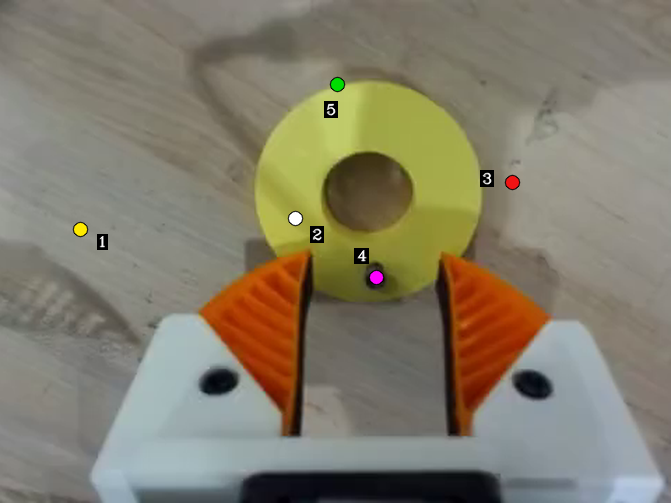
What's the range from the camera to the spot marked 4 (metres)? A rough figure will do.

~0.21 m.

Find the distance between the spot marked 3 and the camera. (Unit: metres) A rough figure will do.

~0.21 m.

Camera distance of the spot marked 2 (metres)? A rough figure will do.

~0.20 m.

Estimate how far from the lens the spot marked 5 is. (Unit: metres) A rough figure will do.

~0.20 m.

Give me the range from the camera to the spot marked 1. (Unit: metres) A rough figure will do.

~0.23 m.

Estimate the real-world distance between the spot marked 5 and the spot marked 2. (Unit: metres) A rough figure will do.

~0.06 m.

